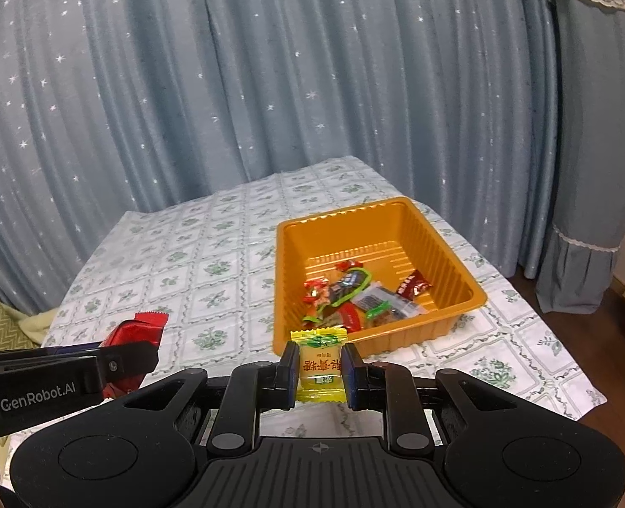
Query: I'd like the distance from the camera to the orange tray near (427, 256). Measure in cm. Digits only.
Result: 39.1
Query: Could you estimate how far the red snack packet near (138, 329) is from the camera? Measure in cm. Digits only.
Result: 15.6
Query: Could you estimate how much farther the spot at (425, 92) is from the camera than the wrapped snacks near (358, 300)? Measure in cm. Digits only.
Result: 49.8
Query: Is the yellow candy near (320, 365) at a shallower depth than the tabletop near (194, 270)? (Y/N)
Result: Y.
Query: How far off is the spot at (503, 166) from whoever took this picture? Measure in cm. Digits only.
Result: 110.6
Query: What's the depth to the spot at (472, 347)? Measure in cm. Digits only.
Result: 30.0
